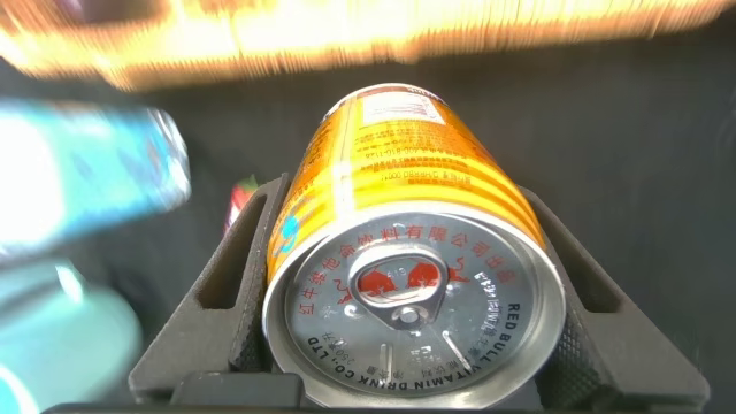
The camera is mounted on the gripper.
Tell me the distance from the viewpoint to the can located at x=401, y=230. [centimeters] Its depth is about 7.7 centimeters.
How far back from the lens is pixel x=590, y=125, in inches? I'd say 9.0 inches.
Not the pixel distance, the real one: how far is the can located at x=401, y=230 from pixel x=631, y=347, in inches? My estimate is 2.0 inches.
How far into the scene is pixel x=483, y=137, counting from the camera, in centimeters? 23.8 centimeters, roughly.
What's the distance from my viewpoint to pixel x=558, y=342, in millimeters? Looks like 85 millimeters.
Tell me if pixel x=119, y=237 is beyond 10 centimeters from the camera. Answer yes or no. Yes.
